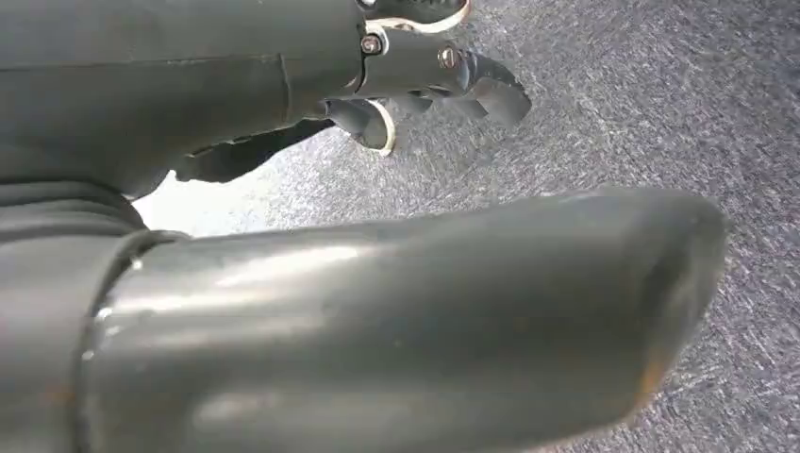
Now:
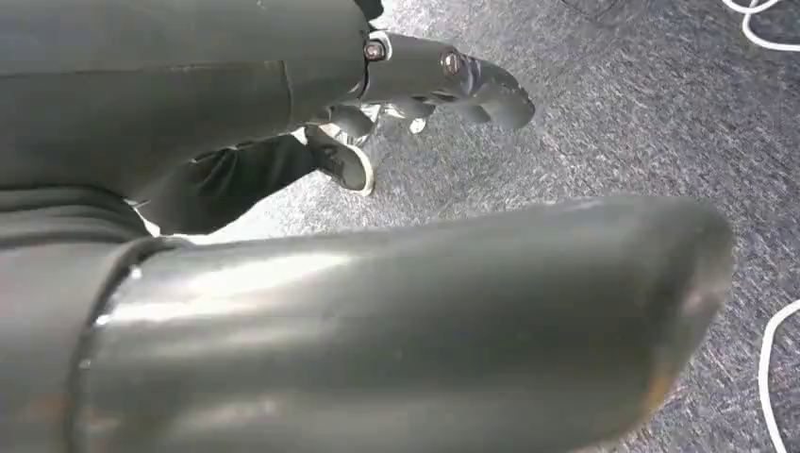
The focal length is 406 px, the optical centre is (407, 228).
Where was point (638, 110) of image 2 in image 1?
[691, 73]
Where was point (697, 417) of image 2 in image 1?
[730, 398]
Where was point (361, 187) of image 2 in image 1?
[381, 146]
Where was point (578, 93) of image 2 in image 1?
[624, 54]
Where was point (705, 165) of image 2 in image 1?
[764, 135]
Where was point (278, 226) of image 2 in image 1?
[292, 184]
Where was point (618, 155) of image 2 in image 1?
[664, 121]
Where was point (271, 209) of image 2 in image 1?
[284, 167]
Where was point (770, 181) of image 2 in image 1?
out of view
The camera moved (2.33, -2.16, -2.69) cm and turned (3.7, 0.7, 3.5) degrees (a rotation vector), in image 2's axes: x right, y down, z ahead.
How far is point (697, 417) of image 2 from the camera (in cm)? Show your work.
In image 1: (730, 398)
Lens distortion: small
With the camera's turn undone = (730, 398) rotated by (-3.7, -0.7, -3.5) degrees = (742, 407)
Parallax in x = 742 - 697 = 45 px
Pixels from centre = 742 - 407 = 335 px
Depth = (focal length * move right - pixels from centre * move ahead) / parallax = (406 * 2.33 - 335 * (-2.69)) / 45 = (945.98 - (-901.15)) / 45 = 1847.13 / 45 = 41.0 cm
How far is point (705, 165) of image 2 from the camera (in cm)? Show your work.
In image 1: (764, 135)
Lens distortion: small
With the camera's turn undone = (764, 135) rotated by (-3.7, -0.7, -3.5) degrees = (745, 142)
Parallax in x = 745 - 705 = 40 px
Pixels from centre = 745 - 407 = 338 px
Depth = (focal length * move right - pixels from centre * move ahead) / parallax = (406 * 2.33 - 338 * (-2.69)) / 40 = (945.98 - (-909.22)) / 40 = 1855.2 / 40 = 46.4 cm
